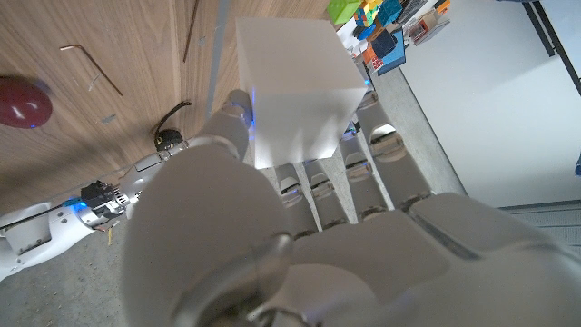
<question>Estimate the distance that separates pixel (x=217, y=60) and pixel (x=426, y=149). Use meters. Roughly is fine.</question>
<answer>~2.1 metres</answer>
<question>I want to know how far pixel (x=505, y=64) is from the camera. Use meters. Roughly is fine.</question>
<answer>~1.5 metres</answer>
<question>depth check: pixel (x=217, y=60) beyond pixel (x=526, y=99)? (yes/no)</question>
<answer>no</answer>
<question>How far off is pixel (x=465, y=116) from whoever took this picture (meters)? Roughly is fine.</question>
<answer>~1.8 metres</answer>
